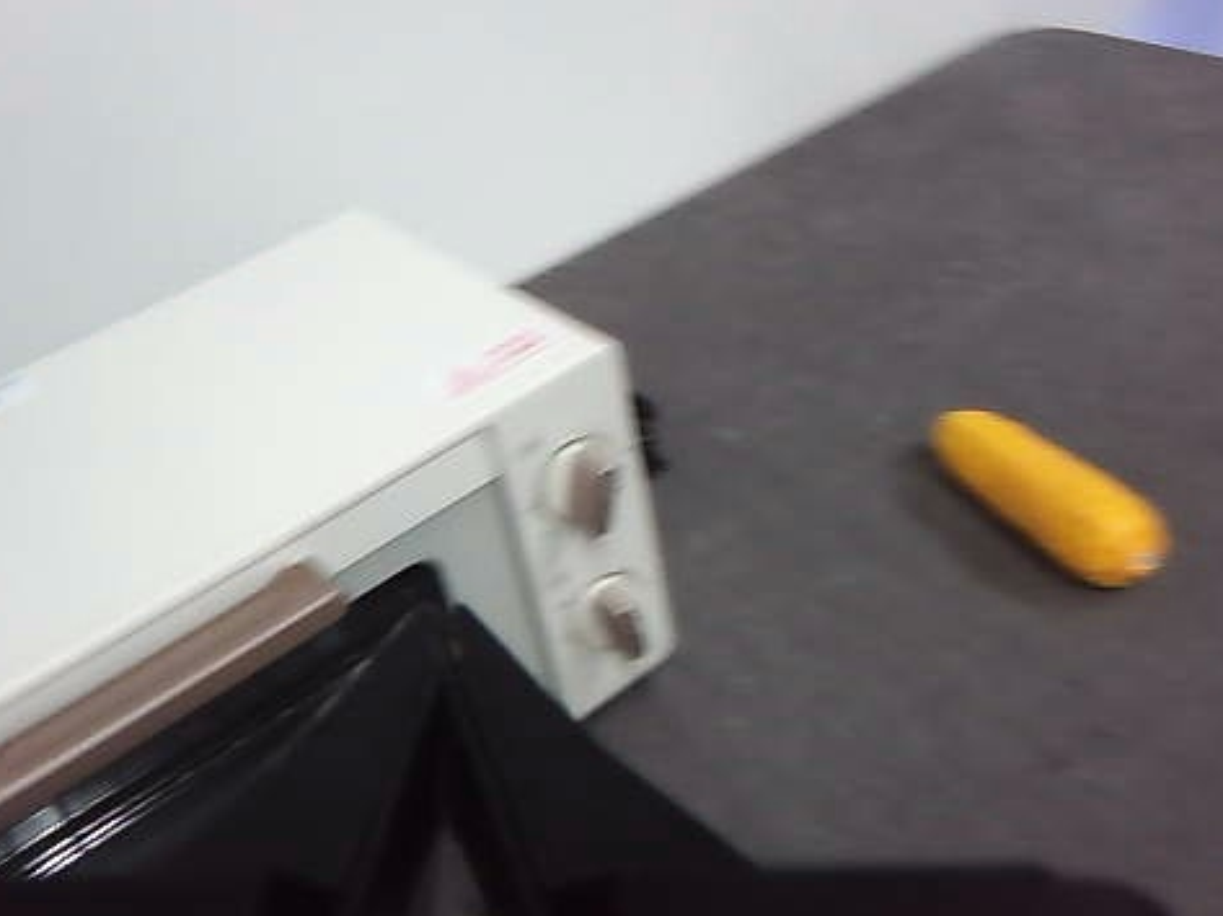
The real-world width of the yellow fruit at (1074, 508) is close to 4.3 centimeters.
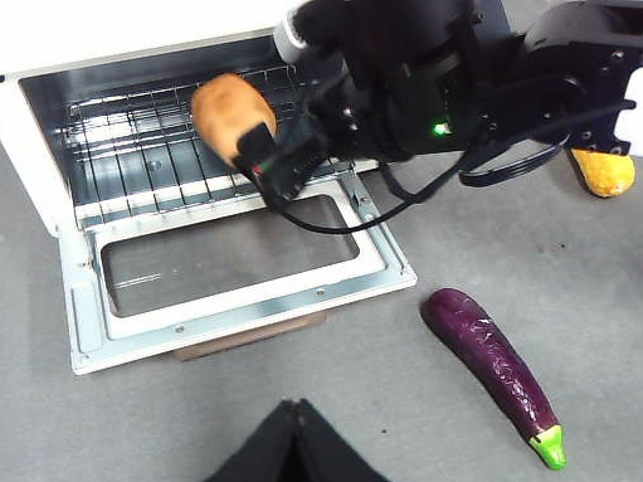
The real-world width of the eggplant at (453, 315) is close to 3.6 centimeters.
